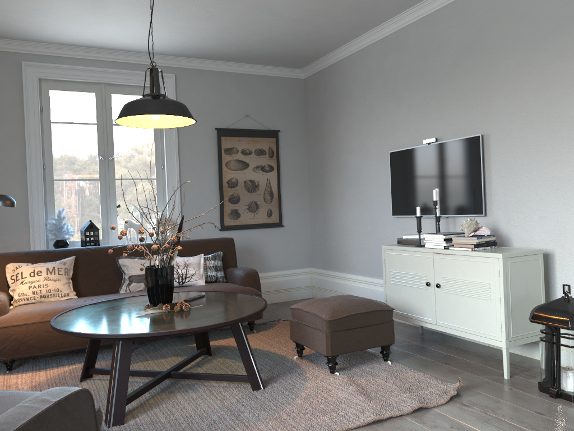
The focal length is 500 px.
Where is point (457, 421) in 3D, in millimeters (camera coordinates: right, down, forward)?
(839, 1029, 2444)

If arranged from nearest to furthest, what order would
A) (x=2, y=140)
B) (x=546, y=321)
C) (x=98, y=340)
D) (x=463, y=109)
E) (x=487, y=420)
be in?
(x=487, y=420), (x=546, y=321), (x=98, y=340), (x=463, y=109), (x=2, y=140)

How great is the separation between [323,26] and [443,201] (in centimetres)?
194

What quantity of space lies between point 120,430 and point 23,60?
370cm

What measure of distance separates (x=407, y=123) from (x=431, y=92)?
14.6 inches

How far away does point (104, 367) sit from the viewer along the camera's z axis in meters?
3.54

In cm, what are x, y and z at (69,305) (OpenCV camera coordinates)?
(-162, 69, 371)

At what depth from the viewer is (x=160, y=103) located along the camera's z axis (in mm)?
2942

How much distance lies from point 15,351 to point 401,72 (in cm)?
380

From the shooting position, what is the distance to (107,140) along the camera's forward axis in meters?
5.03

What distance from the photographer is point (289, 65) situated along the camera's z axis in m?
5.75

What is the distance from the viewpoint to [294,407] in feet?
8.80

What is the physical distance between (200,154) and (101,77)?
4.10ft

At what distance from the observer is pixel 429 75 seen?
417 centimetres

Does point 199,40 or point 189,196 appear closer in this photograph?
point 199,40

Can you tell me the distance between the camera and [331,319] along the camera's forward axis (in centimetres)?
310

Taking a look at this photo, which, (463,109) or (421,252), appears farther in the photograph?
(463,109)

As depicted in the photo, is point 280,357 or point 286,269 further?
point 286,269

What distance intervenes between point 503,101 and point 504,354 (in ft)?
5.72

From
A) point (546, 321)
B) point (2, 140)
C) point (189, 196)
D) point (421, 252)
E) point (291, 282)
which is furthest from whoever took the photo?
point (291, 282)

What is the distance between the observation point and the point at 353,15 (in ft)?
14.2

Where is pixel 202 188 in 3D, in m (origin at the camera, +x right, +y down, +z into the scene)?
(-0.93, -0.26, 5.43)

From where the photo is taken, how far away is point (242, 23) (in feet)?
14.4
